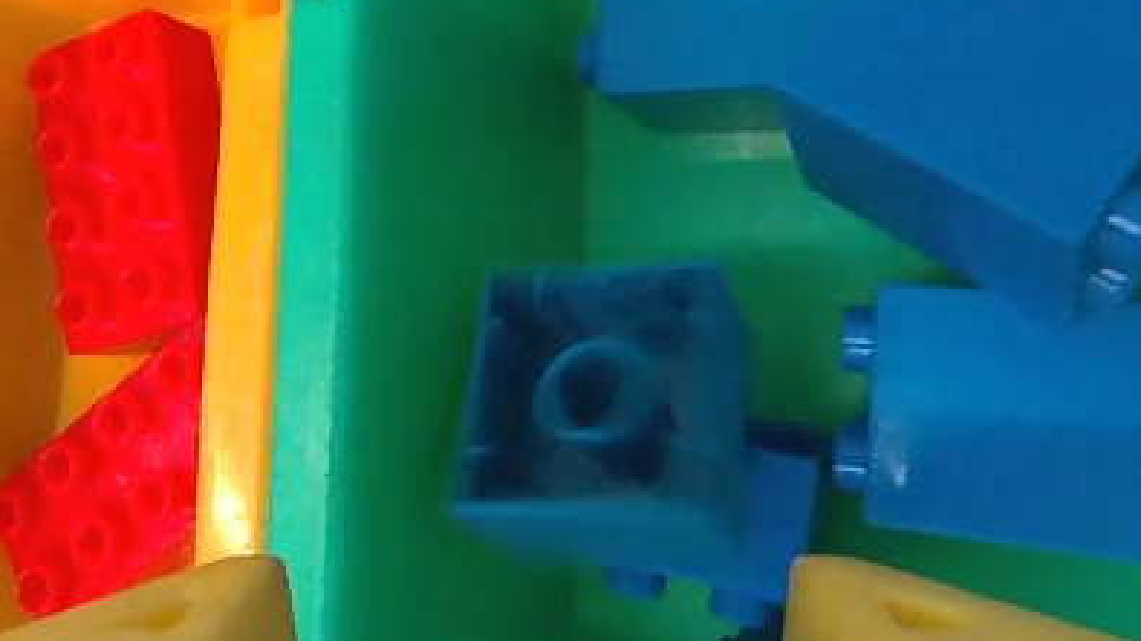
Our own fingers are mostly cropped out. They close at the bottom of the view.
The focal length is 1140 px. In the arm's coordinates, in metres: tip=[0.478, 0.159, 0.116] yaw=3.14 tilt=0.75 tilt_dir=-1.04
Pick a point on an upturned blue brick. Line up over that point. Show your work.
Upturned blue brick: at (605, 420)
Spot straight below the gripper: (706, 544)
Offset right in the picture ≈ -0.011 m
Offset up in the picture ≈ 0.015 m
Picture right, in the arm's axes = (cos(yaw), sin(yaw)) = (cos(3.14), sin(3.14)) = (-1.000, 0.002)
Picture up, in the arm's axes = (-sin(yaw), cos(yaw)) = (-0.002, -1.000)
Move = offset right × picture right + offset up × picture up = -0.011 × (-1.000, 0.002) + 0.015 × (-0.002, -1.000) = (0.011, -0.015) m
Target = tip + move = (0.478, 0.159) + (0.011, -0.015) = (0.489, 0.144) m
Length of the move = √(0.011² + (-0.015)²) = 0.019 m
Lined up already (within 0.02 m)? 0.019 < 0.02, so yes
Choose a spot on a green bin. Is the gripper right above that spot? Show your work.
Green bin: at (446, 30)
Spot straight below the gripper: (706, 544)
Offset right in the picture ≈ -0.032 m
Offset up in the picture ≈ 0.067 m
Picture right, in the arm's axes = (cos(yaw), sin(yaw)) = (cos(3.14), sin(3.14)) = (-1.000, 0.002)
Picture up, in the arm's axes = (-sin(yaw), cos(yaw)) = (-0.002, -1.000)
Move = offset right × picture right + offset up × picture up = -0.032 × (-1.000, 0.002) + 0.067 × (-0.002, -1.000) = (0.032, -0.067) m
Target = tip + move = (0.478, 0.159) + (0.032, -0.067) = (0.510, 0.092) m
Length of the move = √(0.032² + (-0.067)²) = 0.074 m
Lined up (within 0.02 m)? 0.074 ≥ 0.02, so no
